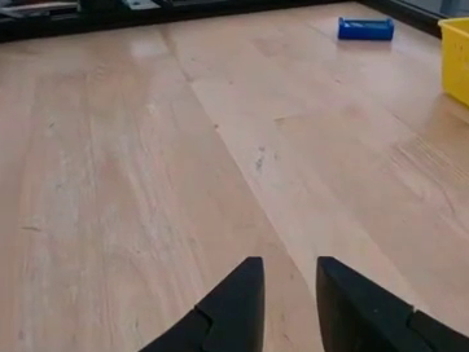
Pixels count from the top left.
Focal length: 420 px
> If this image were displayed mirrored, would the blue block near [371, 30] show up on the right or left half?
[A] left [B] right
[A]
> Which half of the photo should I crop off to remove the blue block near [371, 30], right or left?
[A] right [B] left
[A]
